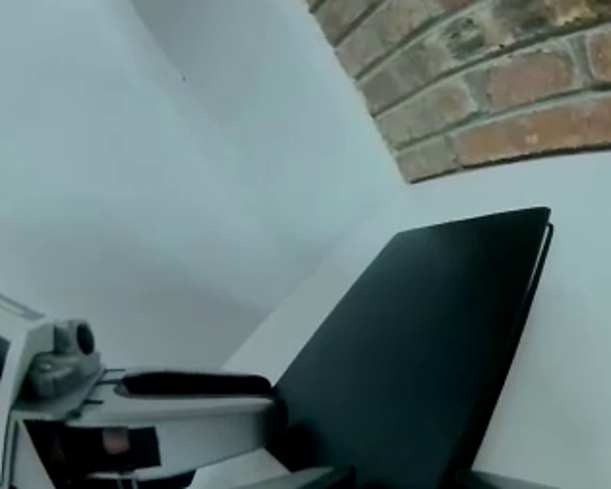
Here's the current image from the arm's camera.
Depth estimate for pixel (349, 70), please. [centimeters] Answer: 42.2 centimetres
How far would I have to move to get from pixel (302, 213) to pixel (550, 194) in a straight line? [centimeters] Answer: 30.2 centimetres
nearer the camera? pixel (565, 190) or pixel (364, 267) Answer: pixel (565, 190)
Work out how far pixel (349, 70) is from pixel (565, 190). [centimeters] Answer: 34.4 centimetres
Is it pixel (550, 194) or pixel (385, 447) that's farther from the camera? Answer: pixel (550, 194)
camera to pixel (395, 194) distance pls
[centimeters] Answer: 45.6 centimetres
